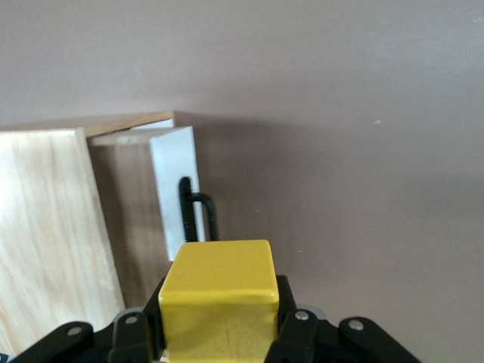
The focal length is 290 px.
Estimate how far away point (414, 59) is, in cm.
37.3
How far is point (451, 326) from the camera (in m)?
0.467
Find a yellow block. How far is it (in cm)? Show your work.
Pixel: (219, 295)
Endpoints: (159, 301), (278, 301)
Apparent span = 278 - 159 = 119 px
Actual span ≈ 5.0 cm
Distance = focal length × actual span / apparent span = 290 × 5.0 / 119 = 12.2 cm
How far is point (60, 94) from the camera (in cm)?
53.9
